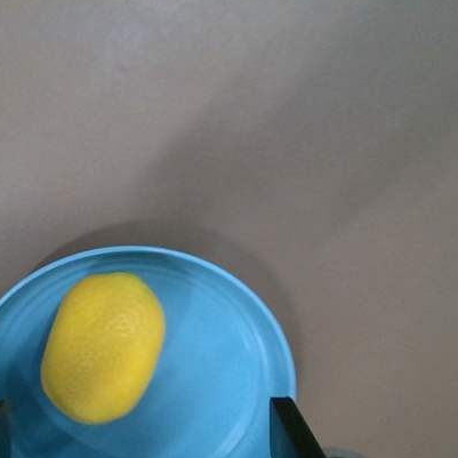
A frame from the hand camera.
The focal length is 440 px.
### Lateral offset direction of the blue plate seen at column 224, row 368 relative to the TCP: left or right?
right

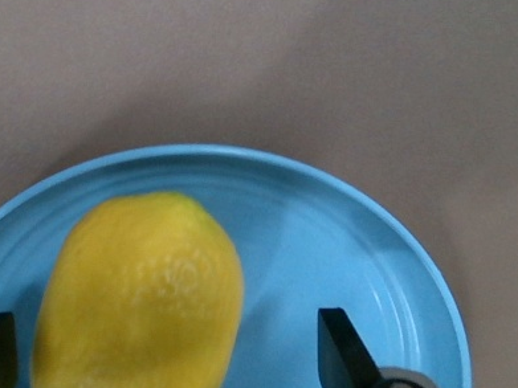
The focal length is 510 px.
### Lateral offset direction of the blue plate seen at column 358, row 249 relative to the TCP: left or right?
right

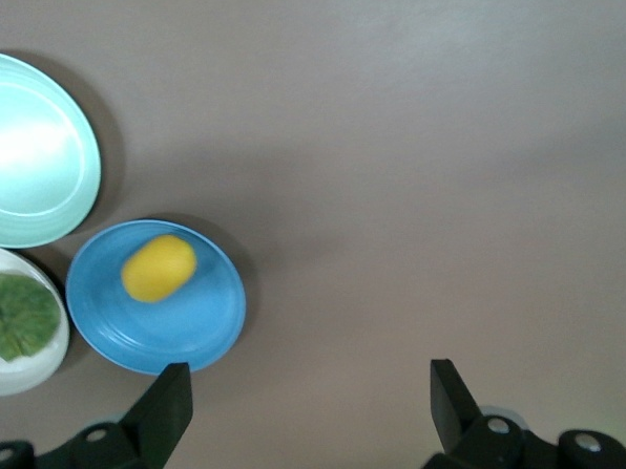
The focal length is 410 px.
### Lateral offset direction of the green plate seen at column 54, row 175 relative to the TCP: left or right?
left

